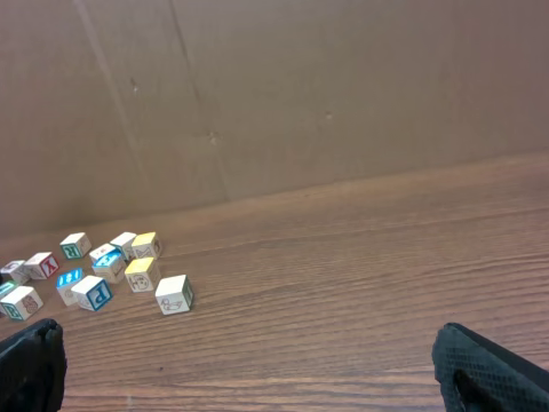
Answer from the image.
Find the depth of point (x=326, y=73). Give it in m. 0.558 metres
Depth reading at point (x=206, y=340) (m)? 0.362 metres
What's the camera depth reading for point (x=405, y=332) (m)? 0.323 metres
